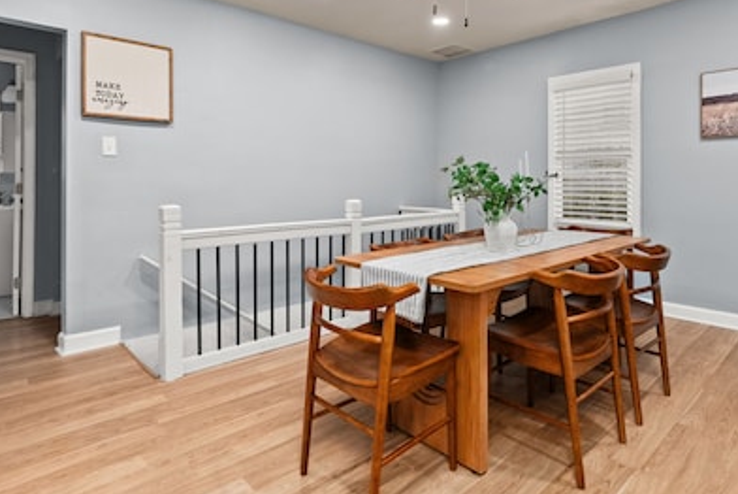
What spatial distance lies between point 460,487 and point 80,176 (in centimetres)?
310

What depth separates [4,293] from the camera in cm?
492

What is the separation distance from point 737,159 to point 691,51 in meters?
0.95

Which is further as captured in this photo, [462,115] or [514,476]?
[462,115]

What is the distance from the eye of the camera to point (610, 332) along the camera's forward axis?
6.72 feet

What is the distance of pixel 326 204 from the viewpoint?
15.5 ft

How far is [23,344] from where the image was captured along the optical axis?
3.57 metres

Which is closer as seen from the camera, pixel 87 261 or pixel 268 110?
pixel 87 261

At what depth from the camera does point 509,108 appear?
488cm

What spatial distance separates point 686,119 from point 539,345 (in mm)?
2950

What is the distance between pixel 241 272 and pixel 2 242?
269cm

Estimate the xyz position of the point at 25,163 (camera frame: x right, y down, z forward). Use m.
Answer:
(-2.97, -0.76, 4.04)

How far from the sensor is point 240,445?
2.23 meters

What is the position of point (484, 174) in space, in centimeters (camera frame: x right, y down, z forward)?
(64, -41, 246)

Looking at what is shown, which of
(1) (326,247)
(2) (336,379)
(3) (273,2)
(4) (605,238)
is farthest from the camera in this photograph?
(1) (326,247)

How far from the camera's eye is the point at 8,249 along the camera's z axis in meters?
4.87

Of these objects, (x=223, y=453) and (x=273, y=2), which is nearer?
(x=223, y=453)

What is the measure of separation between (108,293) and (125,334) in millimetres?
346

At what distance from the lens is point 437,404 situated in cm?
211

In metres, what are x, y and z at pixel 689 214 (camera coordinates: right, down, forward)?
(2.69, -0.30, 3.74)

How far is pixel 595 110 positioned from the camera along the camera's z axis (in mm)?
4165

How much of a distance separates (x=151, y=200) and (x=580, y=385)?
3241mm

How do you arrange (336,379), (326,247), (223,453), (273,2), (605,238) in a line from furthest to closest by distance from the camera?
(326,247) > (273,2) > (605,238) > (223,453) > (336,379)
